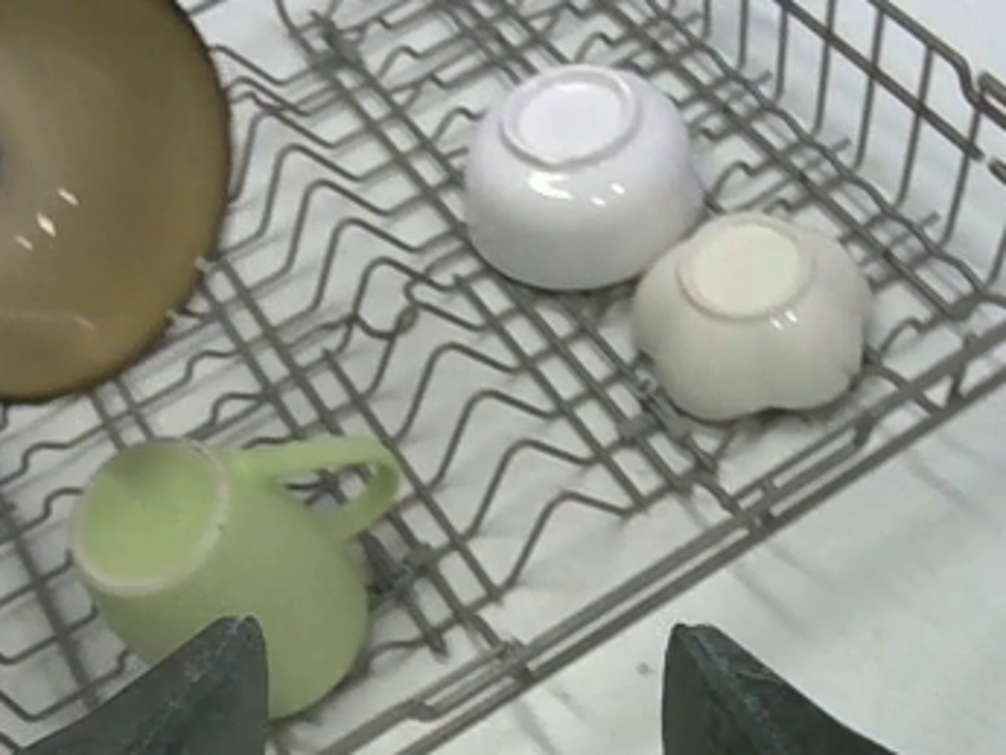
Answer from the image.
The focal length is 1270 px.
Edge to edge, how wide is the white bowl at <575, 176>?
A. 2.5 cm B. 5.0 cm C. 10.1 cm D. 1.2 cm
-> C
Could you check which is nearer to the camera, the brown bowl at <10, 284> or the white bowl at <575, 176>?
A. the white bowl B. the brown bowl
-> B
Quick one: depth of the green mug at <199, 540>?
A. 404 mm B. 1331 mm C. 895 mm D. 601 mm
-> A
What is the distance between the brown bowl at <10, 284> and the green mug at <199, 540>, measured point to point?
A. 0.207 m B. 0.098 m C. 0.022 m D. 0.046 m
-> B
